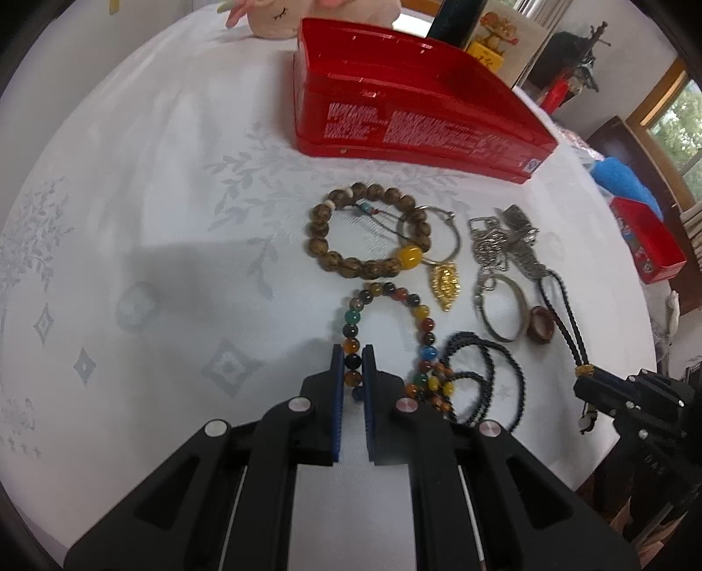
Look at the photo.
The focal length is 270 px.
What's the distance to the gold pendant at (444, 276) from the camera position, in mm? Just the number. 162
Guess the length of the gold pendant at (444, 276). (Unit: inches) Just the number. 1.1
